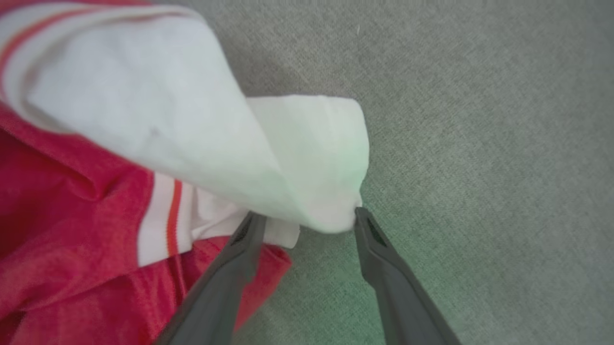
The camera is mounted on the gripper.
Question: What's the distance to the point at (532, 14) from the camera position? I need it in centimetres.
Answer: The point at (532, 14) sits about 12.6 centimetres away.

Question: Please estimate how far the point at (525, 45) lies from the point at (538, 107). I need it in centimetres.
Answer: It comes to 3.6 centimetres.

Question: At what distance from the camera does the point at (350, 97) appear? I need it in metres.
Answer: 0.120 metres, roughly.

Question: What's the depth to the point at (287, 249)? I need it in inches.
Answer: Depth: 4.7 inches.

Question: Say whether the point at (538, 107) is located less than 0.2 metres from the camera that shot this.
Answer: Yes

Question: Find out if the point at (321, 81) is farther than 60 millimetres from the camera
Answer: Yes

